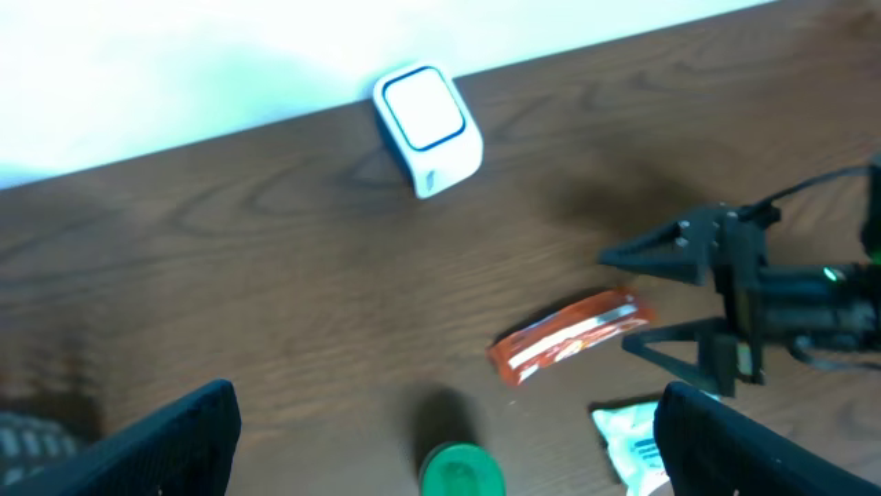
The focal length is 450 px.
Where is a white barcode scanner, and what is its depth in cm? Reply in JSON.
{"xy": [417, 98], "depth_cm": 48.3}
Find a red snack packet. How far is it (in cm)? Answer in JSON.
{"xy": [607, 314], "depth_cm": 47.2}
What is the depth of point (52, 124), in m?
0.449
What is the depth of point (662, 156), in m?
0.578
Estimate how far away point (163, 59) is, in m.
0.430
